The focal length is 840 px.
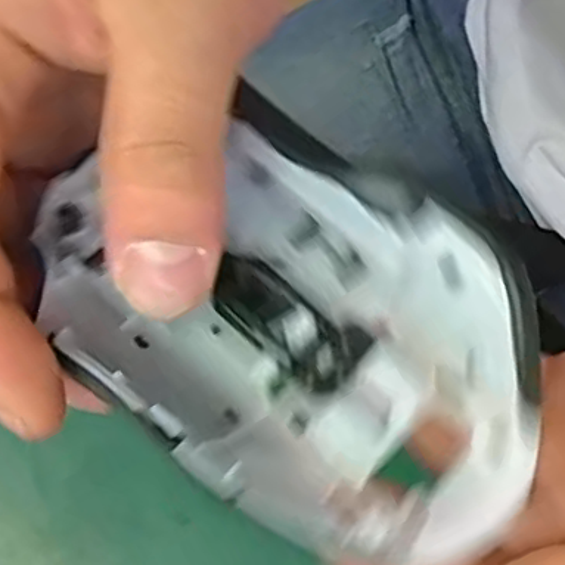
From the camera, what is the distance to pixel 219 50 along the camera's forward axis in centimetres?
16.9

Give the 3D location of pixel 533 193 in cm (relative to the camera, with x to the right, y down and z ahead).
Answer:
(11.3, -4.0, 38.1)

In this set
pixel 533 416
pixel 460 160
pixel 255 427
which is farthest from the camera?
pixel 460 160

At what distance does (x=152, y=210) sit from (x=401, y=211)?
0.169ft

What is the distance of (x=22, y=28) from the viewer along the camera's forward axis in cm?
17.0

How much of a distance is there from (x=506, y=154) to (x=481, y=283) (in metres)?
0.234

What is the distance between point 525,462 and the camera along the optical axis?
0.527 feet

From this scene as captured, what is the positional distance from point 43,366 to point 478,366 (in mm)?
86

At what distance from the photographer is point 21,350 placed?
0.528 feet

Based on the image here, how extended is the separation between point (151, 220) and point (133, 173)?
0.033 feet

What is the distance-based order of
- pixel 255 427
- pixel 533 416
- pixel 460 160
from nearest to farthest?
pixel 533 416 → pixel 255 427 → pixel 460 160

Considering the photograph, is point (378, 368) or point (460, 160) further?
point (460, 160)

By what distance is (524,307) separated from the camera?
0.169m

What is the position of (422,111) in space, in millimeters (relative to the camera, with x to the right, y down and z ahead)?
(82, -100, 494)

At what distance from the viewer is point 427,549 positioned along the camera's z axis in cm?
15.8

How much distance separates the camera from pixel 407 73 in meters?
0.495

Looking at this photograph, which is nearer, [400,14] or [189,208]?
[189,208]

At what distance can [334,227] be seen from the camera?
0.188 metres

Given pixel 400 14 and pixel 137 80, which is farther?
pixel 400 14

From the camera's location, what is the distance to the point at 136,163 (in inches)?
6.47

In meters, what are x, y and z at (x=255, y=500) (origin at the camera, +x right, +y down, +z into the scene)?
(-0.005, 0.041, 0.159)

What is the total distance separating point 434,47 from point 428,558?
391 mm

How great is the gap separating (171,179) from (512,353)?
75mm
